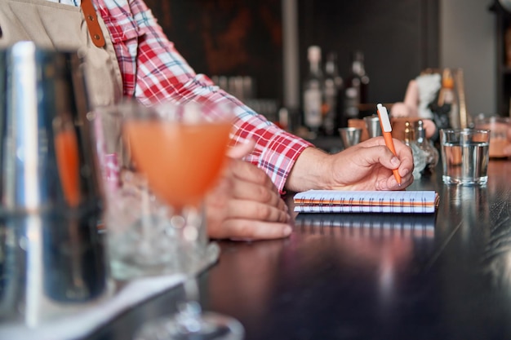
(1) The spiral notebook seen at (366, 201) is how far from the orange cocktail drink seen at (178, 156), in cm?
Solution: Around 41.9 centimeters
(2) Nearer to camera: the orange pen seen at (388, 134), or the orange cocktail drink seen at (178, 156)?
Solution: The orange cocktail drink
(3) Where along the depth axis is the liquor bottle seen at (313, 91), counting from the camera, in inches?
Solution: Around 130.5 inches
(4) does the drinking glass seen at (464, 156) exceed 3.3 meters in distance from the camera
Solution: No
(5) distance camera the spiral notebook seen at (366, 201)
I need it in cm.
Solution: Around 126.6 centimeters
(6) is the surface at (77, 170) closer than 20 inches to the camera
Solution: No
